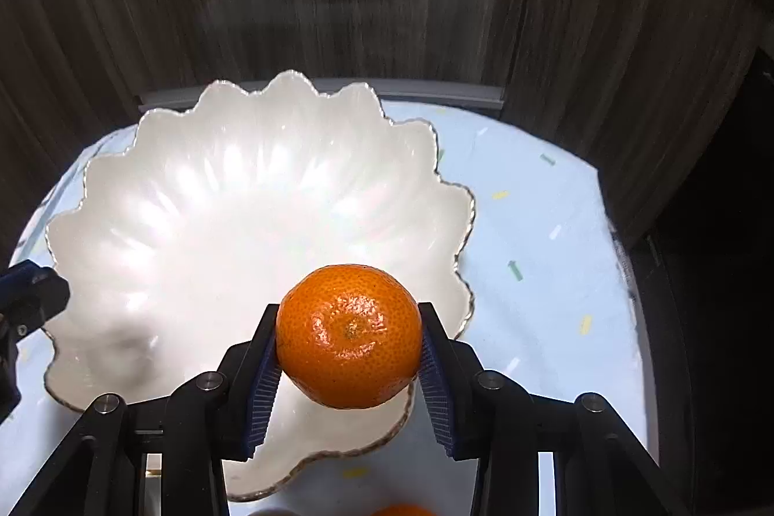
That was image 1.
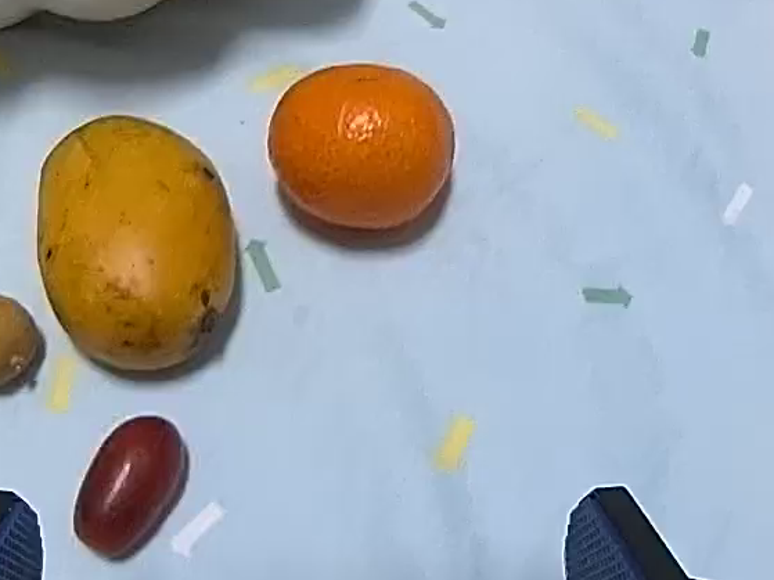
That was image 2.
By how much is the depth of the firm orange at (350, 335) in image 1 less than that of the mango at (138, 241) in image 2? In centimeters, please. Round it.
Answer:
10 cm
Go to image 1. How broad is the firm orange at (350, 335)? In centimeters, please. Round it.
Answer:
4 cm
